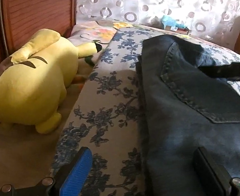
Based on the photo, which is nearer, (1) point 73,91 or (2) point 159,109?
(2) point 159,109

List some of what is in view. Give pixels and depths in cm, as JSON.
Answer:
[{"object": "blue-flowered bedcover", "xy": [105, 96], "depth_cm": 21.1}, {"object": "yellow plush toy", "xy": [33, 86], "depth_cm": 33.7}]

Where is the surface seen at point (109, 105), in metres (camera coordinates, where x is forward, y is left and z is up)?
(0.198, 0.013, -0.010)

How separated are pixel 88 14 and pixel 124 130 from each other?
213.9 centimetres

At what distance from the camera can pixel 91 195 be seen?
117mm

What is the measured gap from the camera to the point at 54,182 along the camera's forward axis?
72mm

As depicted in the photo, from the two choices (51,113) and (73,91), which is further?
(73,91)

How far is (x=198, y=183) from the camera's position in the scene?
3.39 inches

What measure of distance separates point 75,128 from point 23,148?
12.60 inches

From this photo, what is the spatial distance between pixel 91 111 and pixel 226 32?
7.800 feet

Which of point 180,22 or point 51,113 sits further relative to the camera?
point 180,22

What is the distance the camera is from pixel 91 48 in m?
0.645

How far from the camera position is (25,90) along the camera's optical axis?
0.319 meters

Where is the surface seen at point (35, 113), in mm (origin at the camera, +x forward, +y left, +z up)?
(356, 215, -35)

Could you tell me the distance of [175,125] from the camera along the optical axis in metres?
0.125

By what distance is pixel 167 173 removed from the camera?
9.9cm

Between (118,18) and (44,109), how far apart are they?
1888mm

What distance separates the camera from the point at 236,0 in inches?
55.33
